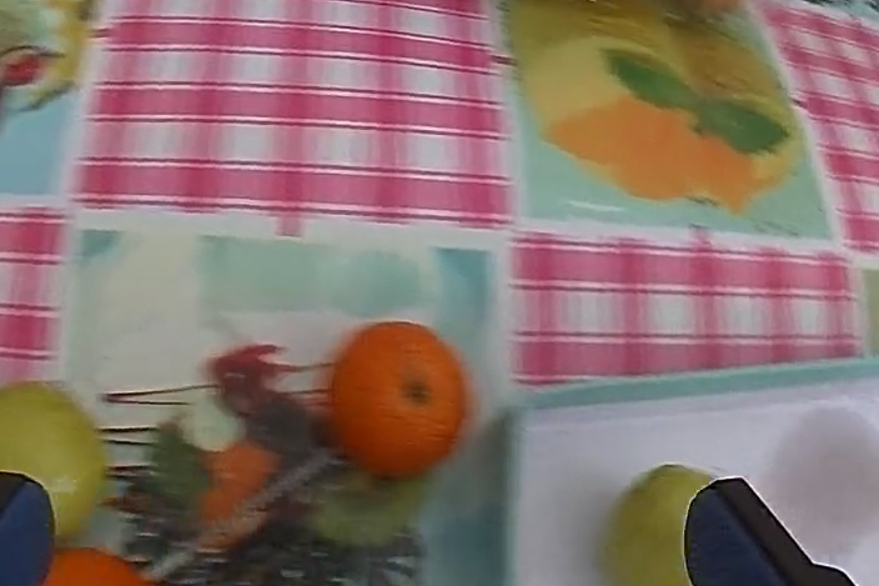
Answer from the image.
For a 20 millimeters opening, is the tangerine at <395, 381> narrow enough?
(A) Yes
(B) No
Answer: B
I want to know how far the tangerine at <395, 381> is from the camera.
(A) 172 millimeters
(B) 115 millimeters
Answer: A
depth from camera for the green fruit at <644, 567>
(A) 95 millimeters
(B) 156 millimeters
(C) 257 millimeters
(D) 423 millimeters
Answer: B
